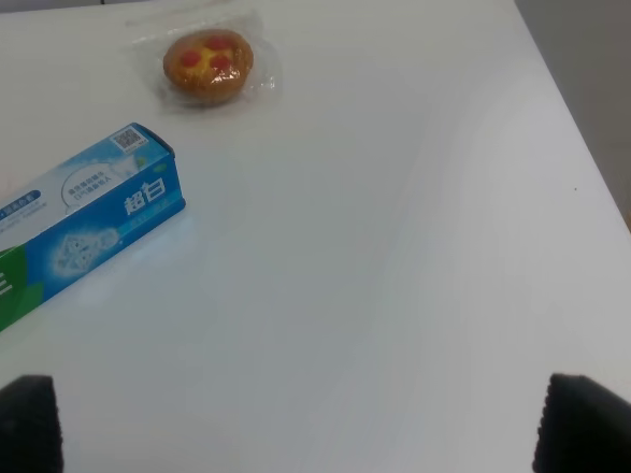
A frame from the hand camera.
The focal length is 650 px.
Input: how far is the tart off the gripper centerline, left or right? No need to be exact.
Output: left: 6 cm
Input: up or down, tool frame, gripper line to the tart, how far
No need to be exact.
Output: up: 2 cm
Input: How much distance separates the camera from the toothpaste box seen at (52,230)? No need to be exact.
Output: ~40 cm
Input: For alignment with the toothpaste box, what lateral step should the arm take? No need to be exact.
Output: left: 15 cm
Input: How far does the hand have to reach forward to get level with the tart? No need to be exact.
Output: ~44 cm
